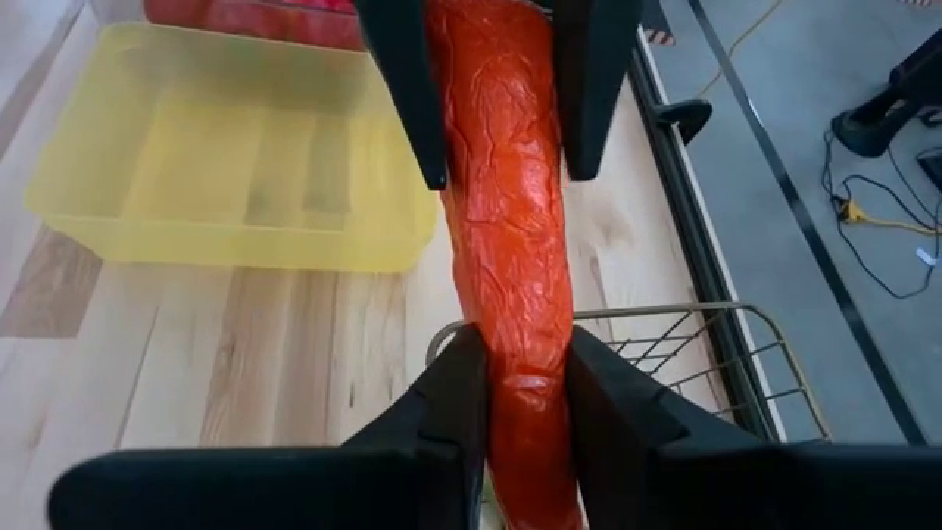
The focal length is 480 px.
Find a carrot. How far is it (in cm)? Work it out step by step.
Location: (489, 34)
Edges: (454, 268), (566, 259)
Size in pixels = √((566 − 454)² + (268 − 259)²) = 112 px
Actual size ≈ 2.4 cm
Depth = focal length × actual size / size in pixels = 480 × 2.4 / 112 = 10.3 cm
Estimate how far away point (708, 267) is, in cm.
45.2
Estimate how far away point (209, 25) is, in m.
0.410
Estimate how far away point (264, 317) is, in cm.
34.9
